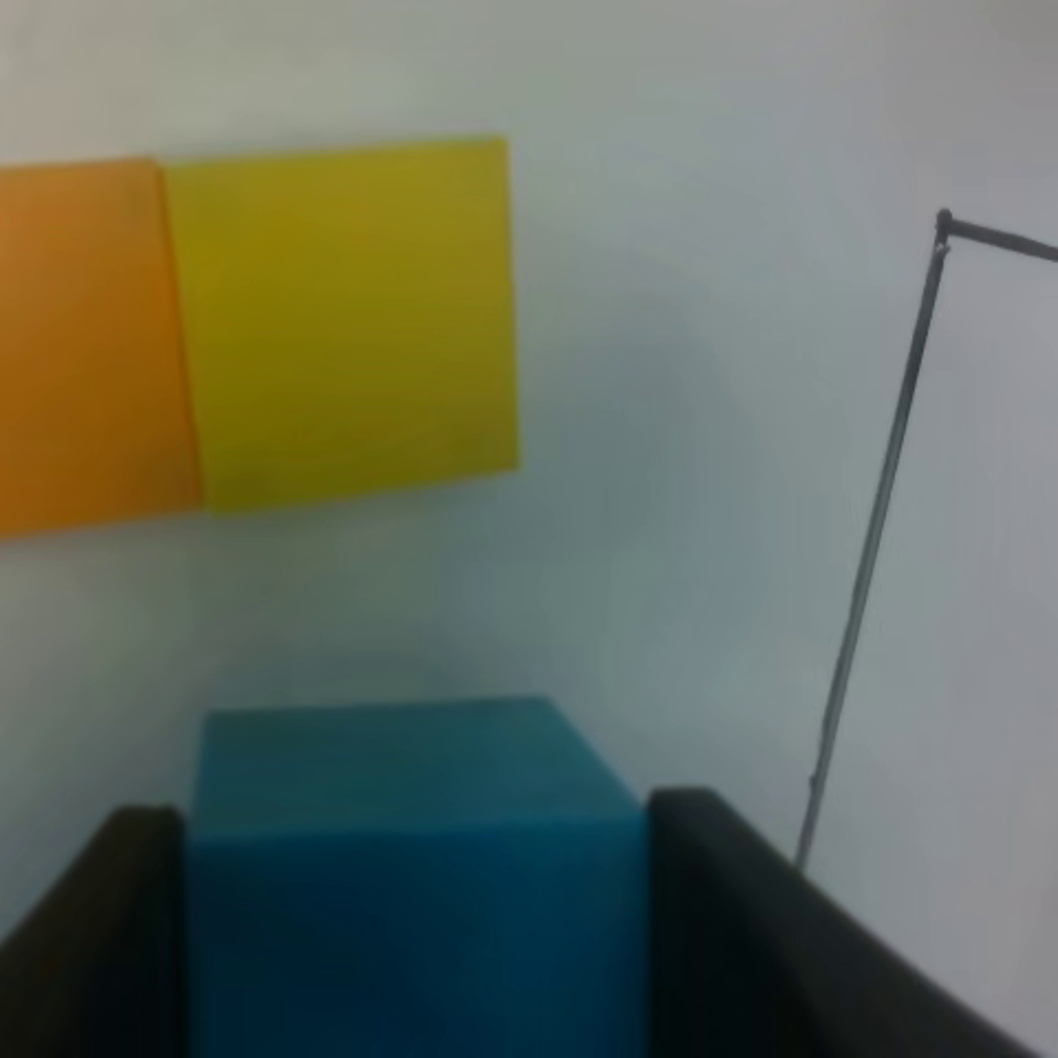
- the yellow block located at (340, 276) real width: 3.9 centimetres.
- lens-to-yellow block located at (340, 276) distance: 15.5 centimetres.
